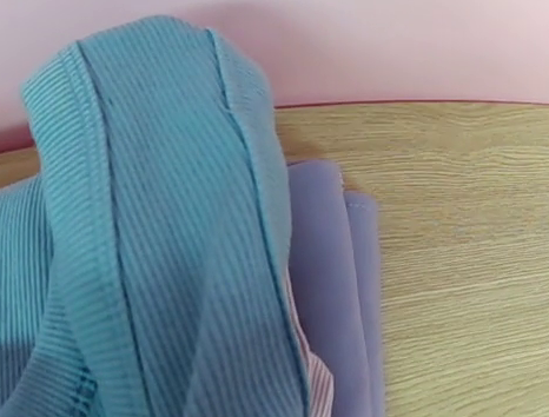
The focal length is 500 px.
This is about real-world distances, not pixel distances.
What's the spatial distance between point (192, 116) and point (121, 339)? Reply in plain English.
About 5.0cm apart.
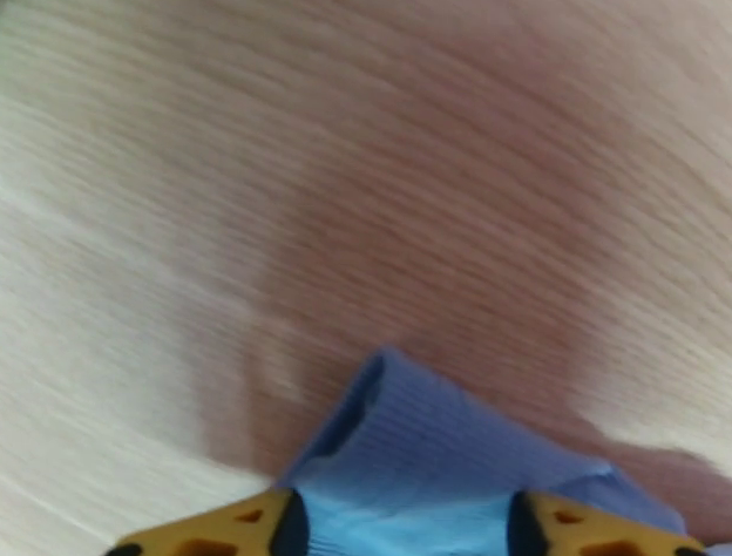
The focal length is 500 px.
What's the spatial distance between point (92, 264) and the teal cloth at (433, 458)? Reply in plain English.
About 7.6cm apart.
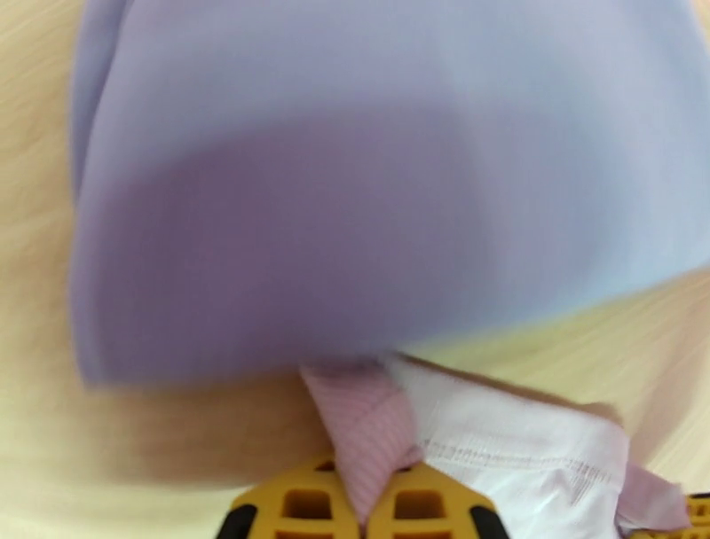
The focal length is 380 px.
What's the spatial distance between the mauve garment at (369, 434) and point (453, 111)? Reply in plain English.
About 6.8cm apart.
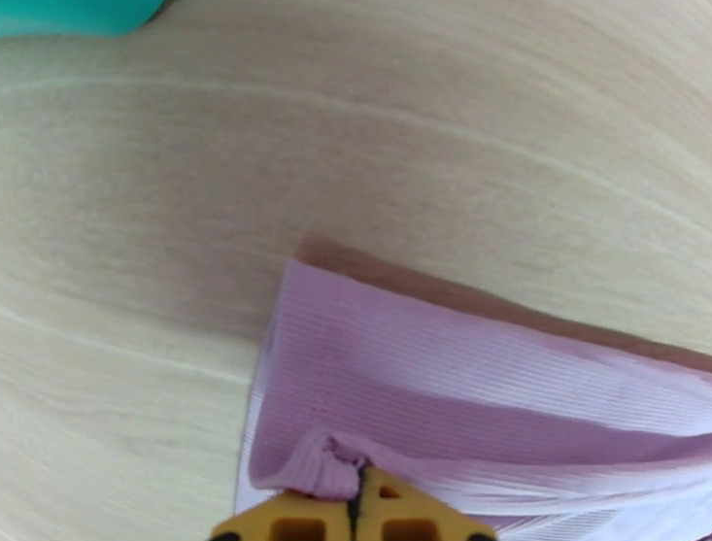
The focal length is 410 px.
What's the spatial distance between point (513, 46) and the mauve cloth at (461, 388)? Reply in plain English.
About 11.2cm apart.
